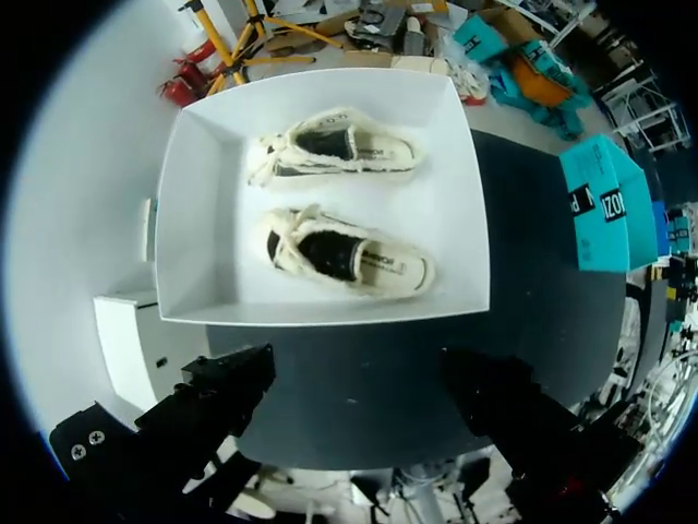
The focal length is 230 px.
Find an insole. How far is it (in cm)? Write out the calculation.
Position in the image: (388, 268)
Edges: (387, 289), (398, 247)
Apparent size = sqrt((398 - 387)^2 + (289 - 247)^2) = 43 px
Actual size: about 5.9 cm
Distance from the camera = focal length * actual size / apparent size = 230 * 5.9 / 43 = 31.6 cm
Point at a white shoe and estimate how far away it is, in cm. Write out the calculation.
Position in the image: (313, 246)
Edges: (331, 285), (356, 226)
Apparent size = sqrt((356 - 331)^2 + (285 - 226)^2) = 64 px
Actual size: about 7.5 cm
Distance from the camera = focal length * actual size / apparent size = 230 * 7.5 / 64 = 27.0 cm
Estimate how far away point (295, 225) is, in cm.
26.5
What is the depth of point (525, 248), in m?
0.348
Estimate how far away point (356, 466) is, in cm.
35.1
